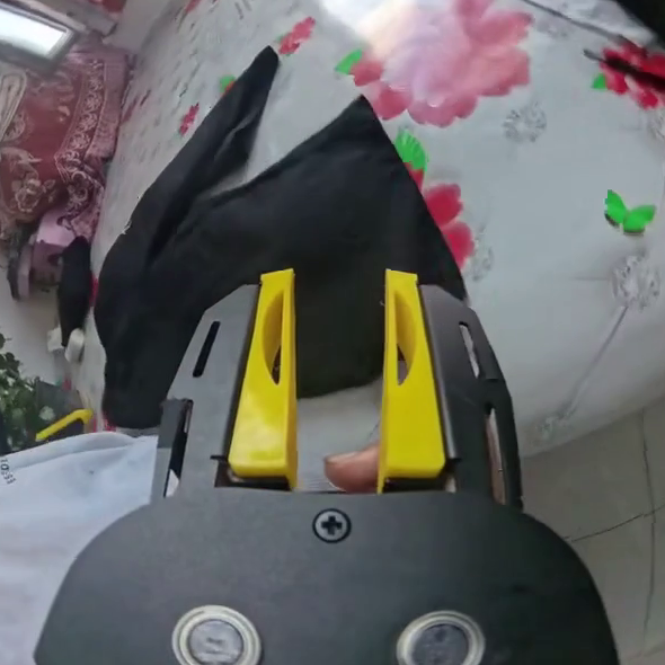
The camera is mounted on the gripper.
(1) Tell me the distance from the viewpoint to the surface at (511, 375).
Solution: 17.6 cm
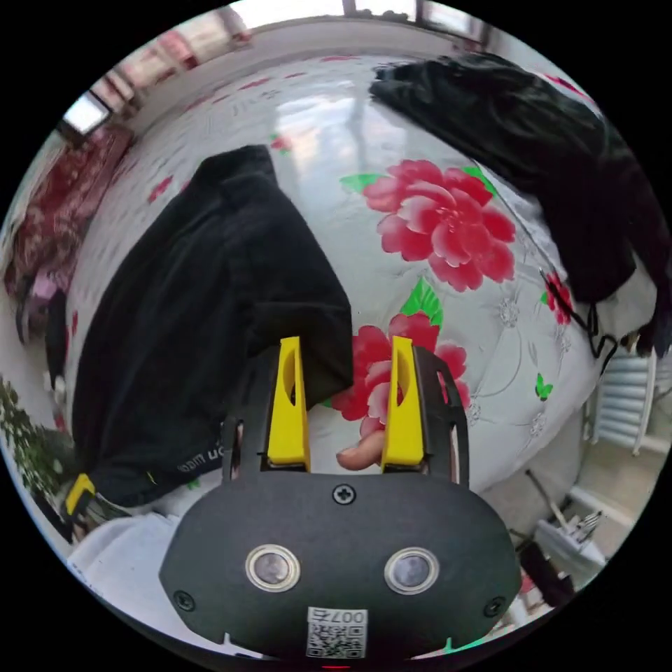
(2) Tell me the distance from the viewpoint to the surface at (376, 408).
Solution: 15.5 cm
